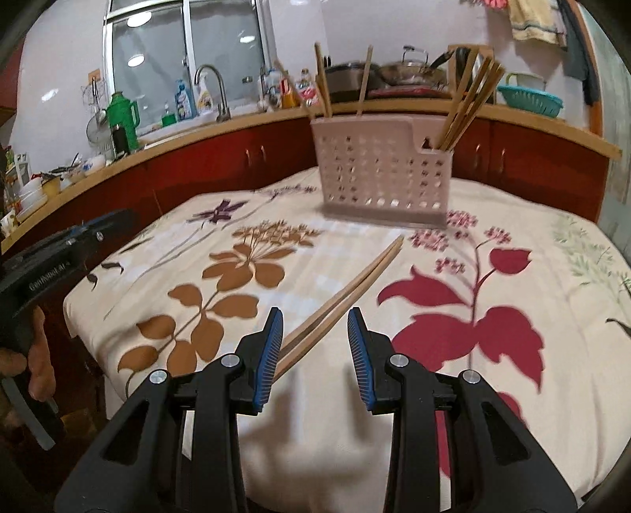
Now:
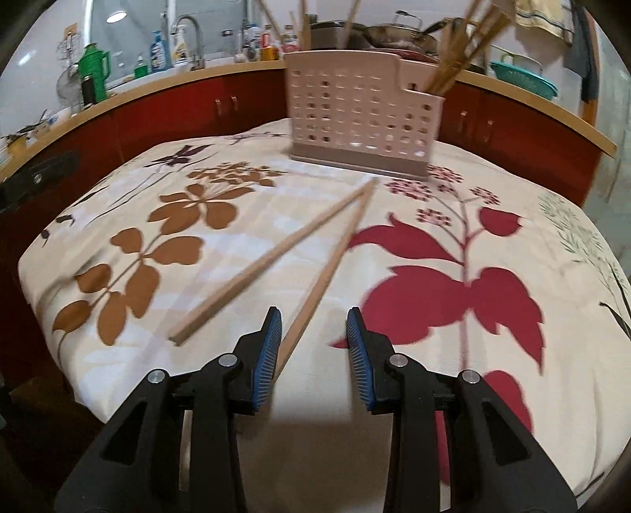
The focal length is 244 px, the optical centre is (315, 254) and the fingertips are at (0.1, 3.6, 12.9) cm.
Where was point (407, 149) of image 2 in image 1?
[425, 203]
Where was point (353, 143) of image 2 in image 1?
[377, 201]
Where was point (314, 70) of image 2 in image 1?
[338, 136]
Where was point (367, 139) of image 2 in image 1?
[390, 197]
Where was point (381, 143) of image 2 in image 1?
[403, 200]
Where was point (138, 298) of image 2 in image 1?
[204, 346]
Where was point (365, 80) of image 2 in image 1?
[384, 144]
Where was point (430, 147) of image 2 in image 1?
[445, 198]
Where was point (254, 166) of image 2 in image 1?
[292, 226]
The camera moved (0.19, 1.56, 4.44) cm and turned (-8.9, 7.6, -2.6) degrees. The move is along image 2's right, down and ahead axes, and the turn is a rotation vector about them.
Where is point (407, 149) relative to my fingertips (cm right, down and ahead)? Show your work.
In image 1: (425, 203)
Lens distortion: too large to triangulate
Depth by eye: about 24.6 cm
Right of the camera: about 10.5 cm
Down from the camera: about -12.0 cm
Offset = (right, down, depth) - fingertips = (10.5, -12.0, 24.6) - (0.1, 3.6, 12.9) = (10.4, -15.6, 11.7) cm
Between the fingers? no
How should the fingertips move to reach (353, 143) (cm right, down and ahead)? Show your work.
In image 1: (377, 201)
Lens distortion: too large to triangulate
Depth by eye: about 26.5 cm
Right of the camera: about 4.4 cm
Down from the camera: about -13.1 cm
Offset = (right, down, depth) - fingertips = (4.4, -13.1, 26.5) - (0.1, 3.6, 12.9) = (4.3, -16.7, 13.6) cm
Between the fingers? no
